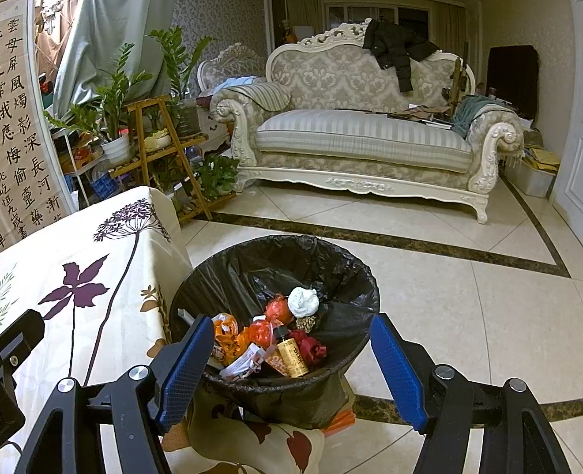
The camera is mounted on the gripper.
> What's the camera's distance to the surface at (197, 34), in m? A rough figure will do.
2.39
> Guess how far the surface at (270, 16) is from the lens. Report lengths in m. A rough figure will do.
3.61
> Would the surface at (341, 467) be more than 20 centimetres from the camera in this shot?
Yes
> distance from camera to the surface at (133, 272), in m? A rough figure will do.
0.27
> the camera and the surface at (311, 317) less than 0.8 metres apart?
Yes
